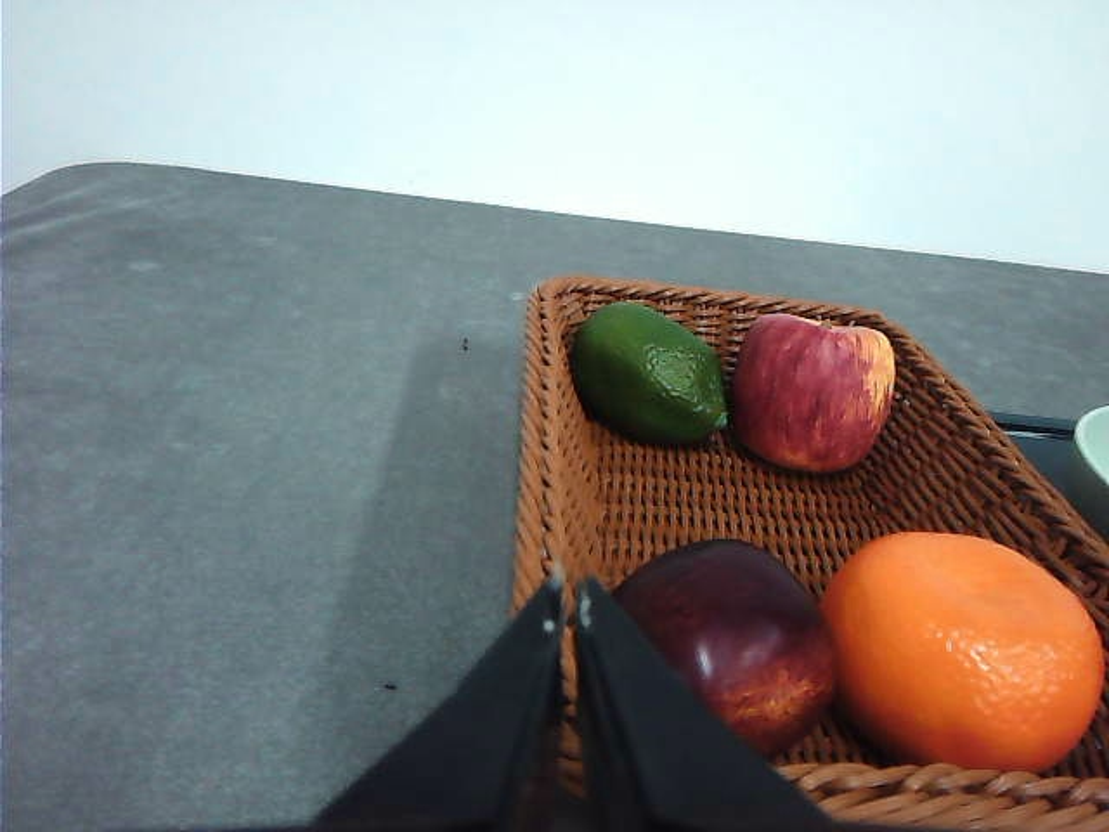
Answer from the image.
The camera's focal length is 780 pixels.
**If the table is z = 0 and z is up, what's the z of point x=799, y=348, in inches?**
Its height is 3.0 inches.

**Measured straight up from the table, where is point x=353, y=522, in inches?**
Its height is 0.0 inches.

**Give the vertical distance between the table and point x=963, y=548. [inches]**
Its height is 2.8 inches.

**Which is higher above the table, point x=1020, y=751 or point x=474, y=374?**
It's point x=1020, y=751.

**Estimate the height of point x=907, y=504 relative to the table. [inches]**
It's 0.9 inches up.

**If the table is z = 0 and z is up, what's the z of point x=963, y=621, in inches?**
It's 2.8 inches up.

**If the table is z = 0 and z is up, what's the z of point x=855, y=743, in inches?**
Its height is 0.6 inches.

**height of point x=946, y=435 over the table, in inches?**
Its height is 2.1 inches.

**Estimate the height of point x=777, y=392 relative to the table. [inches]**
Its height is 2.3 inches.

